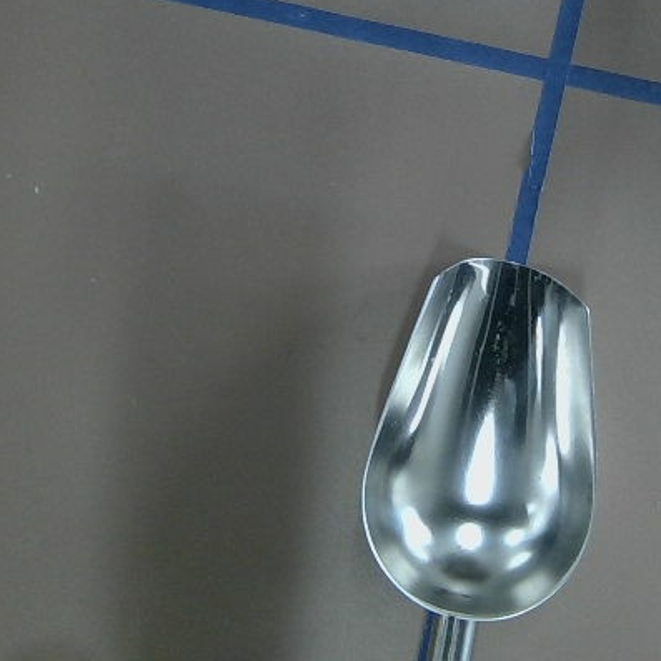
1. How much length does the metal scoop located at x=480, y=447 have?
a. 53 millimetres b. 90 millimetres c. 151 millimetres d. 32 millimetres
c.
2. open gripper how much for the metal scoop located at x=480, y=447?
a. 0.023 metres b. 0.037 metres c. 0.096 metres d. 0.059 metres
c.
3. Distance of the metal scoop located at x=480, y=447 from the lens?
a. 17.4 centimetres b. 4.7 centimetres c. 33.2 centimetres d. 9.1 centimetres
c.
